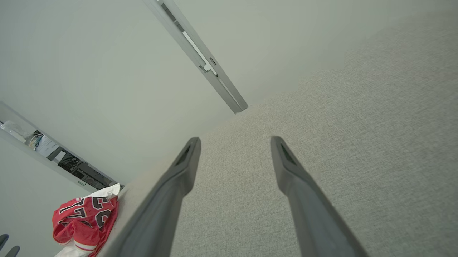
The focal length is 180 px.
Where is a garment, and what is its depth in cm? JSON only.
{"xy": [86, 218], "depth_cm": 42.7}
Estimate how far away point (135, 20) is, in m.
0.638
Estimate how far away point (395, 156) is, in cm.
17.8
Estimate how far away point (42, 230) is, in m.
0.686
